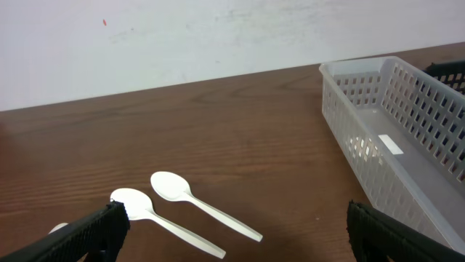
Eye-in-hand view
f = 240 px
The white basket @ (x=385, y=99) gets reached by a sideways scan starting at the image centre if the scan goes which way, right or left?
Right.
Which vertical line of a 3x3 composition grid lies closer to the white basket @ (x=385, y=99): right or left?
Right.
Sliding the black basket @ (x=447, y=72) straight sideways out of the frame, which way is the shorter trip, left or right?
Right.
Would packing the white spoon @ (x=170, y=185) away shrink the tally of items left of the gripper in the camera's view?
Yes.
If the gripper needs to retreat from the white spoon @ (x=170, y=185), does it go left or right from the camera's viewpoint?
Right.
